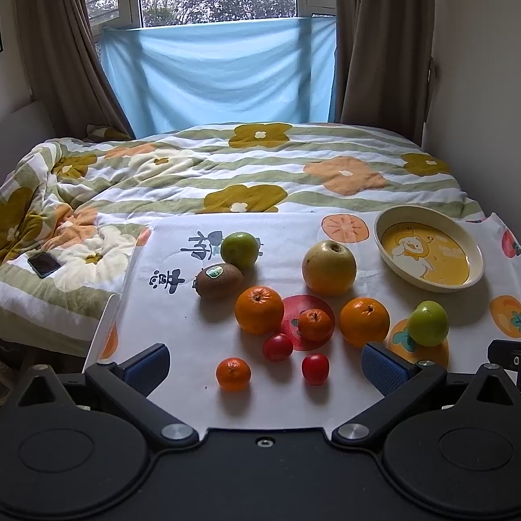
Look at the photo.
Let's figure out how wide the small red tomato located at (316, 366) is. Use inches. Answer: I'd estimate 1.1 in.
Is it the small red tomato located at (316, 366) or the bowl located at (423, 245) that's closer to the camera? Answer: The small red tomato is in front.
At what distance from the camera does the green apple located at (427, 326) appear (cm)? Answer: 30.4 cm from the camera.
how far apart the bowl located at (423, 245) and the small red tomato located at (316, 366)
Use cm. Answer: Around 29.4 cm.
